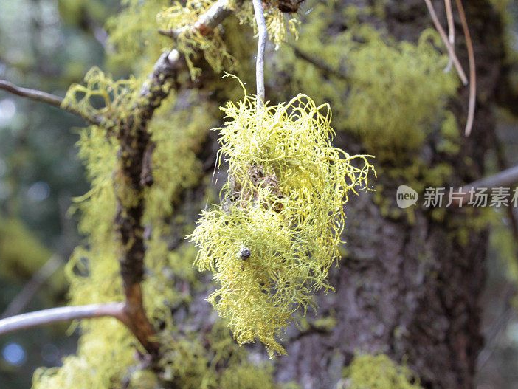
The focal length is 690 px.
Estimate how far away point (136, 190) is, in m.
0.342
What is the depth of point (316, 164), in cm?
25.2
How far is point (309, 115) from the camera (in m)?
0.250
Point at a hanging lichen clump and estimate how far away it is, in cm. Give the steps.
Position in the image: (274, 214)
Endpoints: (250, 340), (301, 94)
Span in the image = √((301 - 250)² + (340 - 94)²) = 251 px
Actual span ≈ 9.0 cm
Depth = focal length × actual span / span in the image = 690 × 9.0 / 251 = 24.7 cm
